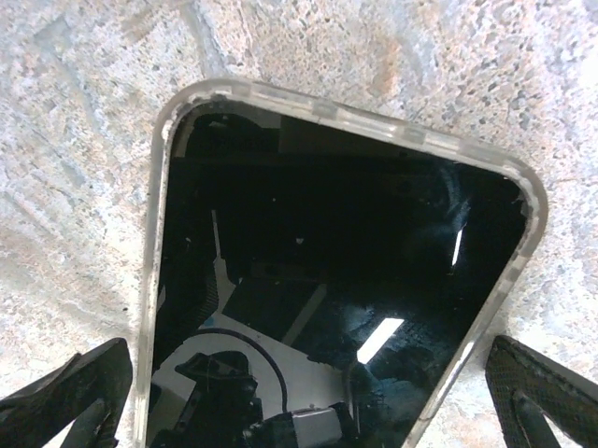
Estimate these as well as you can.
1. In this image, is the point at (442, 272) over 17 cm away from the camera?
no
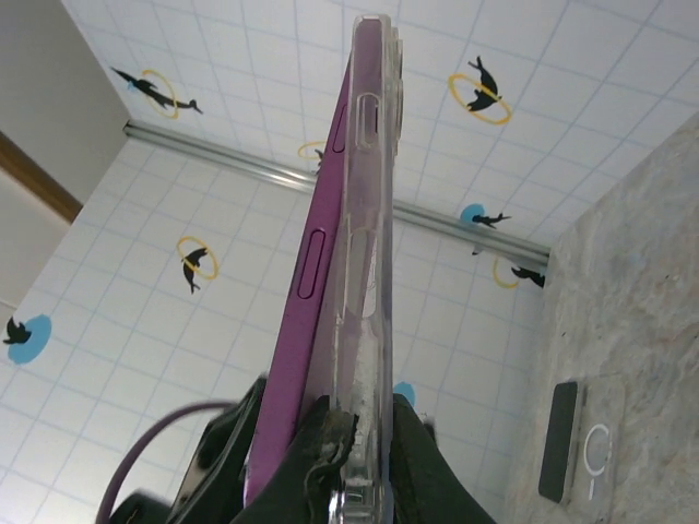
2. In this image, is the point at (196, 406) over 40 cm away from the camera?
yes
